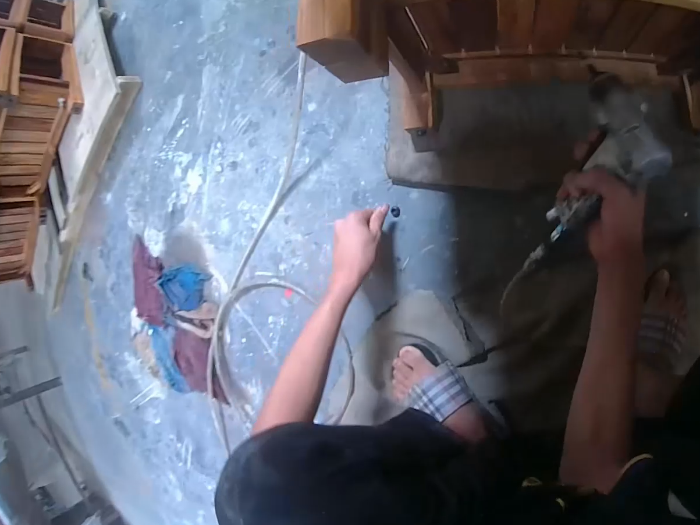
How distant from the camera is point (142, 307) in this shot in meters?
0.87

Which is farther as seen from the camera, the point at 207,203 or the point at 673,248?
the point at 207,203

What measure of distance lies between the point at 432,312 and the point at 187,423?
0.78 metres

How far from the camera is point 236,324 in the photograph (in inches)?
29.10

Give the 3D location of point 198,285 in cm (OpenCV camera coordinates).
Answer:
(-34.9, 5.3, 76.3)

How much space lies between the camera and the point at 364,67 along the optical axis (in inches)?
10.38

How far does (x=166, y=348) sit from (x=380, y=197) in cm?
70.0

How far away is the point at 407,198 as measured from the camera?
0.56 m

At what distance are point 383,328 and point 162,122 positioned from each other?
73.7cm

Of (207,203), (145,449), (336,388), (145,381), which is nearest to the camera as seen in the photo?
(336,388)

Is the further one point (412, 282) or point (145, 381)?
point (145, 381)

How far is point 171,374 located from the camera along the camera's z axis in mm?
858

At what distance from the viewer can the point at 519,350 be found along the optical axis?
50.0 cm

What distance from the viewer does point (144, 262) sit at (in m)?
0.85

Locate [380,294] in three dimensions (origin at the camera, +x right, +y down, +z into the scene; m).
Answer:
(0.052, 0.055, 0.599)

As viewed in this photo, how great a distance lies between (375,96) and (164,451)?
1230 millimetres

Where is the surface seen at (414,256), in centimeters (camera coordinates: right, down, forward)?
(10.3, -1.0, 56.8)

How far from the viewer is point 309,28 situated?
8.54 inches

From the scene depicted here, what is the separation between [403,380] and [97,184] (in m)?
1.09

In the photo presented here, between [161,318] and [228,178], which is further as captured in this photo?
[161,318]

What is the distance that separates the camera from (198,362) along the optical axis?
805 mm

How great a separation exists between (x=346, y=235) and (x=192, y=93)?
0.57 metres

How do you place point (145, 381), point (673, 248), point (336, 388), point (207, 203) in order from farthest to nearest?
point (145, 381) > point (207, 203) > point (336, 388) > point (673, 248)
